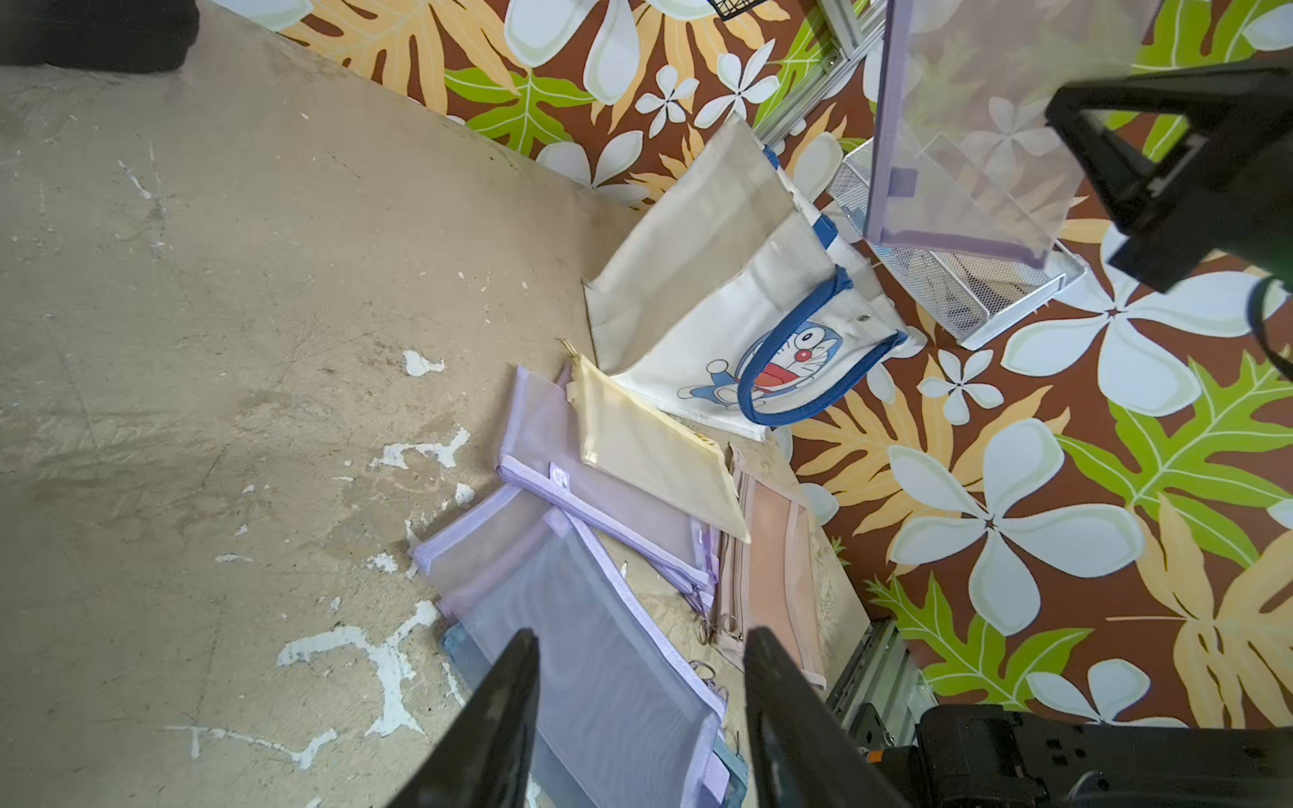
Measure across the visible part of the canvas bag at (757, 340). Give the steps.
Real span ≈ 29.0 cm
Endpoints: (645, 215), (820, 411)
Span in pixels = √((820 − 645)² + (411 − 215)²) = 263 px
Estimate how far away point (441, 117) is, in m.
0.510
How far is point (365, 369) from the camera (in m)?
0.299
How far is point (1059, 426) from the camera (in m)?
0.560
